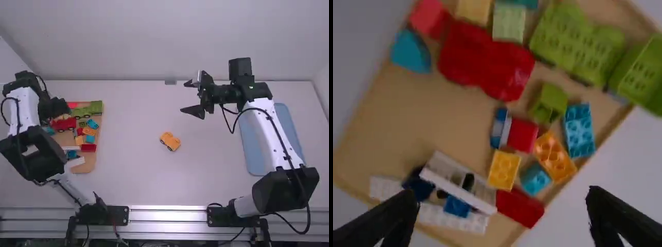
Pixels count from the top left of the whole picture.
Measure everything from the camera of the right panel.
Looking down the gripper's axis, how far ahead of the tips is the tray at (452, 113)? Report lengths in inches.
6.2 inches
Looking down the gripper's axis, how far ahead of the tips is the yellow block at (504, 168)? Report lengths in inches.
4.9 inches
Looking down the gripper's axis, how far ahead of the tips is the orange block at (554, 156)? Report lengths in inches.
5.2 inches
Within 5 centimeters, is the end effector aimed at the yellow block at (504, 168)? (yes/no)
no
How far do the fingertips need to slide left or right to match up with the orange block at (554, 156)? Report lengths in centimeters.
6.3 centimeters right
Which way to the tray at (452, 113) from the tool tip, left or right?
left
